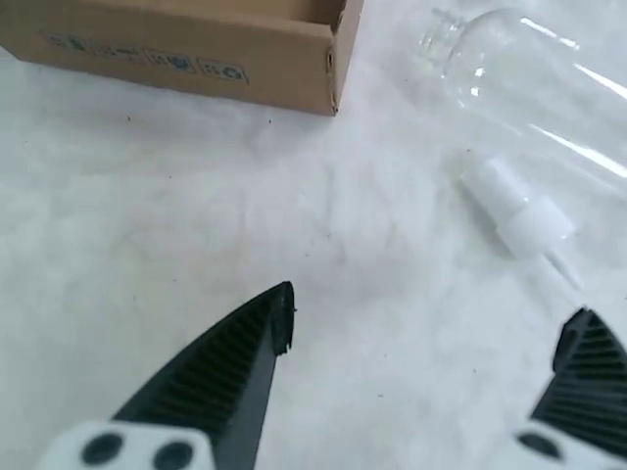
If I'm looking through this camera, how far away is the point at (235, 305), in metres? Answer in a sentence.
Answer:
Relative to the camera, the point at (235, 305) sits at a depth of 0.178 m.
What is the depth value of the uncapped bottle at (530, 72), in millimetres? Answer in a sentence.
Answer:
The z-distance from the camera to the uncapped bottle at (530, 72) is 196 mm.
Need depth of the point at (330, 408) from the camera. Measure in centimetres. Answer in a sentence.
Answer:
The point at (330, 408) lies at roughly 16.8 cm from the camera.
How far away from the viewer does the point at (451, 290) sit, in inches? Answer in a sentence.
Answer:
Relative to the camera, the point at (451, 290) sits at a depth of 6.9 in.
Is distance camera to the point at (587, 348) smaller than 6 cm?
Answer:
no
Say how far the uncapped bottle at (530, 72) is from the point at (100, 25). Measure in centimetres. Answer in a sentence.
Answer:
A straight line from the uncapped bottle at (530, 72) to the point at (100, 25) would be 17.5 cm long.
